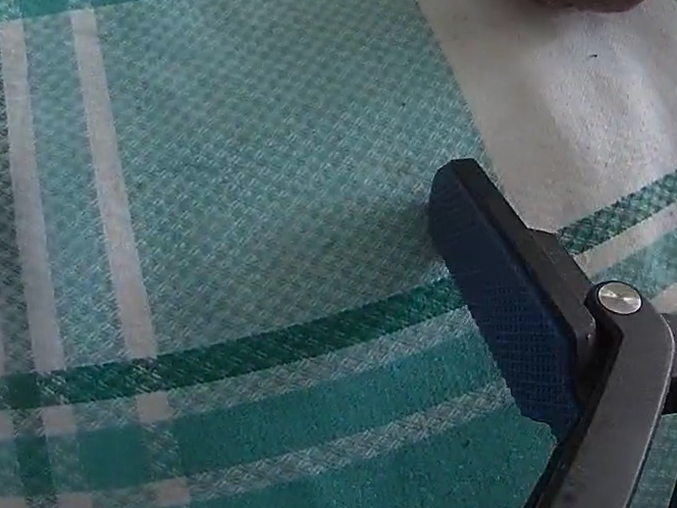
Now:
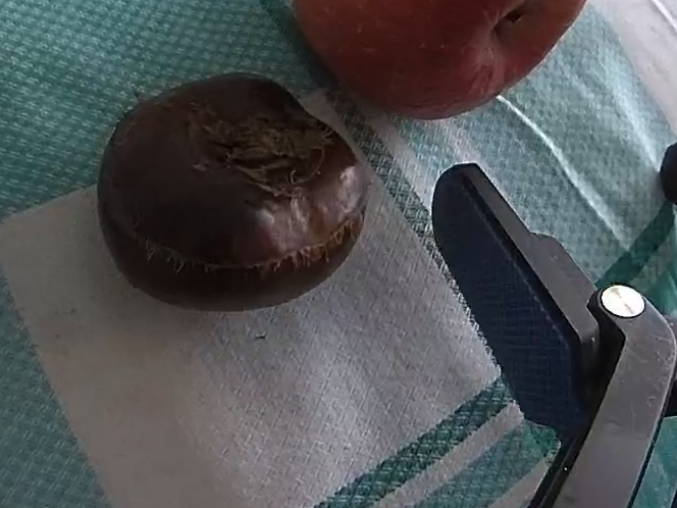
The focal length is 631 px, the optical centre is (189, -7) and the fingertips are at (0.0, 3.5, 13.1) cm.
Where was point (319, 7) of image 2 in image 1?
out of view
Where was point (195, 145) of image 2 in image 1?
out of view
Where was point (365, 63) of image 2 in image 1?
out of view
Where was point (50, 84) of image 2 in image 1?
out of view
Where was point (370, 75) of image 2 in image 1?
out of view
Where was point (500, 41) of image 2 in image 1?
out of view
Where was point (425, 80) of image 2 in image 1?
out of view
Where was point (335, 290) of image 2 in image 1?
[635, 35]
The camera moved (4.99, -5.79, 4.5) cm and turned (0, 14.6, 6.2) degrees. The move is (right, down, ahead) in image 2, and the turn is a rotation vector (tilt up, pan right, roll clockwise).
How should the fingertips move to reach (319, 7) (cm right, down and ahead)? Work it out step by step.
In image 1: out of view, so can't triangulate
Depth ≈ 11.9 cm
Right of the camera = (x - centre x) × depth / focal length = (319 - 189) × 11.9 / 631 = 2.5 cm
Down from the camera = (y - centre y) × depth / focal length = (7 - (-7)) × 11.9 / 631 = 0.3 cm
From the fingertips = (right, down, depth) - fingertips = (2.5, 0.3, 11.9) - (0.0, 3.5, 13.1) = (2.5, -3.2, -1.2) cm
Between the fingers? no
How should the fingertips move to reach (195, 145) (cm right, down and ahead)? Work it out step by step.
In image 1: out of view, so can't triangulate
Depth ≈ 10.1 cm
Right of the camera = (x - centre x) × depth / focal length = (195 - 189) × 10.1 / 631 = 0.1 cm
Down from the camera = (y - centre y) × depth / focal length = (145 - (-7)) × 10.1 / 631 = 2.4 cm
From the fingertips = (right, down, depth) - fingertips = (0.1, 2.4, 10.1) - (0.0, 3.5, 13.1) = (0.1, -1.1, -3.0) cm
Between the fingers? maybe
